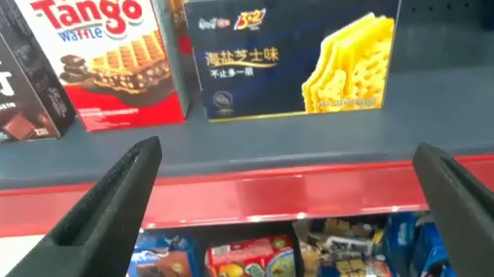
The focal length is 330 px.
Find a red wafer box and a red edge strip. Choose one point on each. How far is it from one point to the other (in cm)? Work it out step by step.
Red wafer box: pixel (248, 264), depth ≈ 57.6 cm
Red edge strip: pixel (357, 189), depth ≈ 24.9 cm
Offset in the image plane ≈ 18.0 cm
Depth offset = 57.6 - 24.9 = 32.7 cm
Straight-line distance = √(offset in the image plane² + depth offset²) = √(18.0² + 32.7²) = 37.3 cm
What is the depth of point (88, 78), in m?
0.270
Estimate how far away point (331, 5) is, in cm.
23.8
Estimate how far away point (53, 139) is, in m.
0.305
